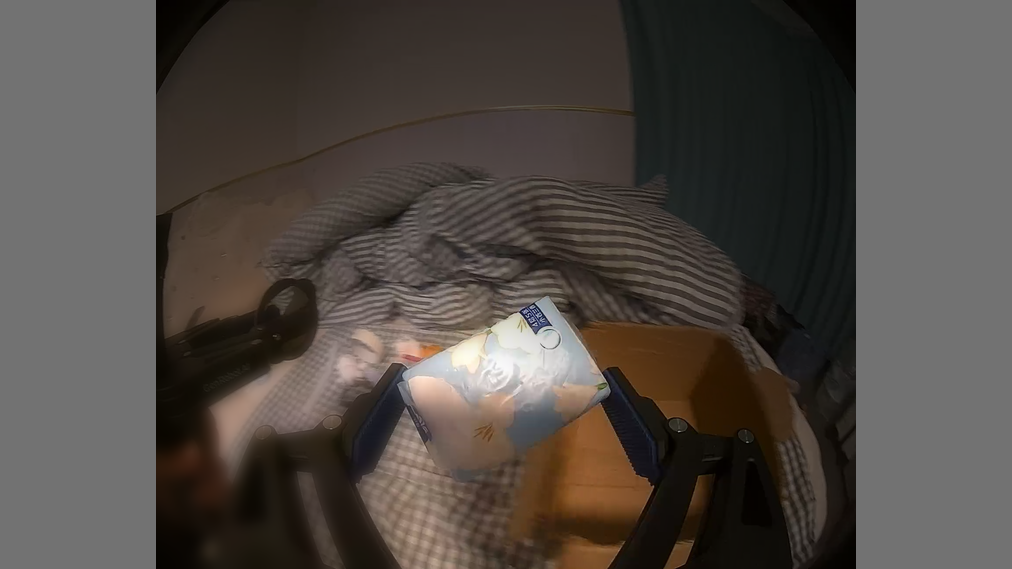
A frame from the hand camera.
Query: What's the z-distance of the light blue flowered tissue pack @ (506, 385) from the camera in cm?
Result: 9.9 cm
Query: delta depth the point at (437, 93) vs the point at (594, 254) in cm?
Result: 69.5 cm
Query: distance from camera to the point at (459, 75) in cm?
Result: 101.3 cm
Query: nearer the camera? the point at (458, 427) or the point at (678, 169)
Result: the point at (458, 427)
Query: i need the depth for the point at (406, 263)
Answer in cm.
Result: 60.5 cm
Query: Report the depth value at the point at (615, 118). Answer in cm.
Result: 103.3 cm
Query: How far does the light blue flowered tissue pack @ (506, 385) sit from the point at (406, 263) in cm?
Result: 56.7 cm
